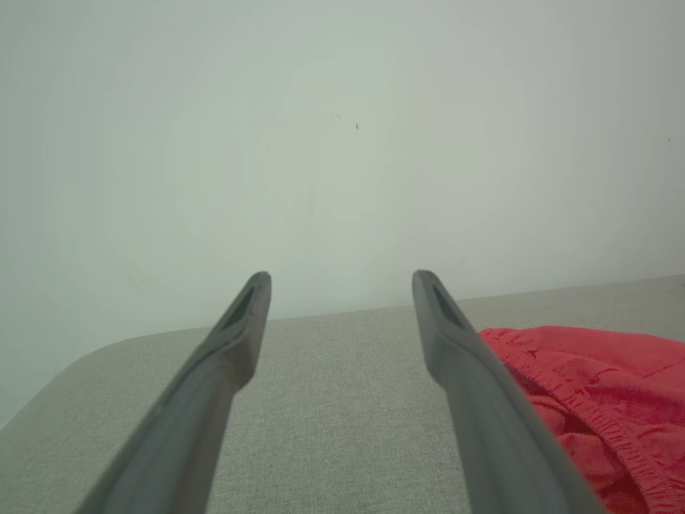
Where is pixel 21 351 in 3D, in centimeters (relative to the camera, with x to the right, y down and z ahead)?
(-62.7, 18.4, 63.3)

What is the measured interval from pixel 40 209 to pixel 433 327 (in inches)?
28.41

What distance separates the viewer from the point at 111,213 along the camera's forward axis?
22.72 inches

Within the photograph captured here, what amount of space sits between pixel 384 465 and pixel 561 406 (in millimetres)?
133

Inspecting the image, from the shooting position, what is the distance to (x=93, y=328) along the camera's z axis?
631 mm

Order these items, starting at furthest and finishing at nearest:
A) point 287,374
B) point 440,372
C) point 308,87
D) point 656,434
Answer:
point 308,87
point 287,374
point 656,434
point 440,372

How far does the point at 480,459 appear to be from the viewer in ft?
0.22

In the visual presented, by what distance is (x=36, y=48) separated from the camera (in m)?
0.50

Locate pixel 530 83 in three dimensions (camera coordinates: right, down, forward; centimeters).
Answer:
(31.1, -28.8, 57.7)

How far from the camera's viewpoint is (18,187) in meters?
0.55

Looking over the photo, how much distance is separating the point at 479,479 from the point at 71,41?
0.71 m

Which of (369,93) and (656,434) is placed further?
(369,93)

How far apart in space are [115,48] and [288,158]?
0.30 m

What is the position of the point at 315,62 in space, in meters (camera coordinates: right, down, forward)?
(-0.043, -0.301, 0.542)

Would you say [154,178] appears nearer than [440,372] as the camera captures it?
No

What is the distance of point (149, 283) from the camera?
617 mm

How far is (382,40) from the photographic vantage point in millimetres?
541

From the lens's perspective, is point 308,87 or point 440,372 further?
point 308,87

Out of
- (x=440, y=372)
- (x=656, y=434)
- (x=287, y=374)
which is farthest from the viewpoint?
(x=287, y=374)

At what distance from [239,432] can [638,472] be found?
0.28m

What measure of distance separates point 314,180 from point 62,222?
1.434 ft

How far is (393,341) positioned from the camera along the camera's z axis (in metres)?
0.40

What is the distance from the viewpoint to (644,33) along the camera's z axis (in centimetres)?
56.7
